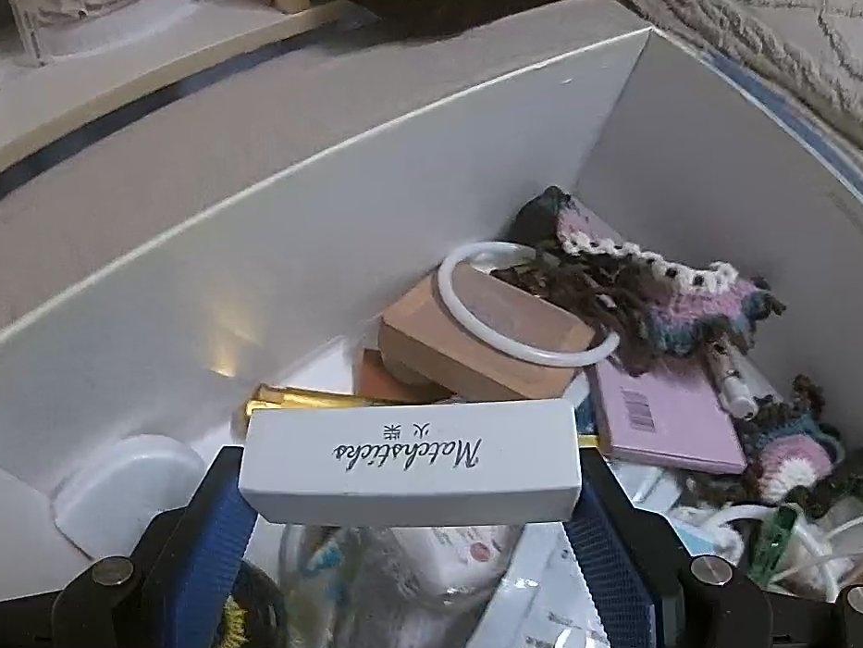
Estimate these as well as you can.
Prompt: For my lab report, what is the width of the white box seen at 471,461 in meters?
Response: Approximately 0.023m.

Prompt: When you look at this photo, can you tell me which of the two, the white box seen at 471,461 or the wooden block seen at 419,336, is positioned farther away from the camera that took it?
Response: The wooden block.

